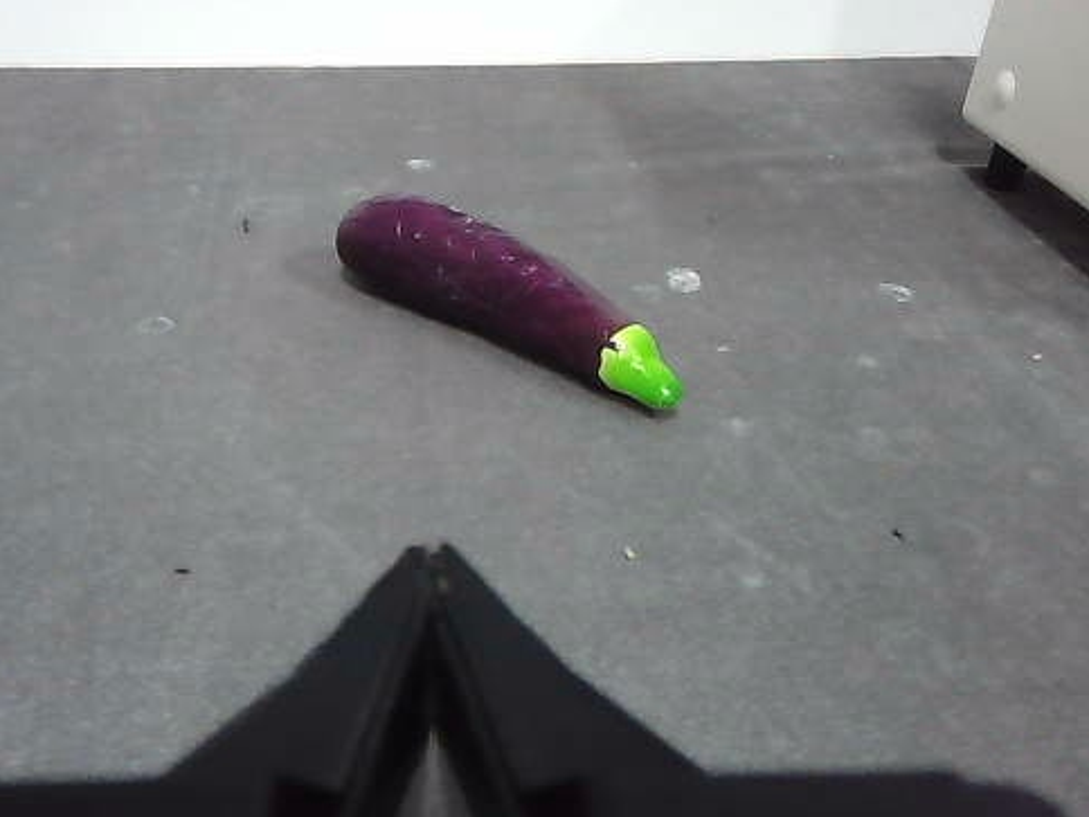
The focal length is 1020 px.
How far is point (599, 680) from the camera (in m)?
0.27
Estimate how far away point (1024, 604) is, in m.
0.30
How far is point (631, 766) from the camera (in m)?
0.08
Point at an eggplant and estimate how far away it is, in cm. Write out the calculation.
Position in the image: (502, 293)
Edge pixels: (496, 343), (536, 250)
Apparent span = sqrt((536 - 496)**2 + (343 - 250)**2) = 101 px
Physical span ~ 4.0 cm
Depth = focal length * physical span / apparent span = 1020 * 4.0 / 101 = 40.4 cm
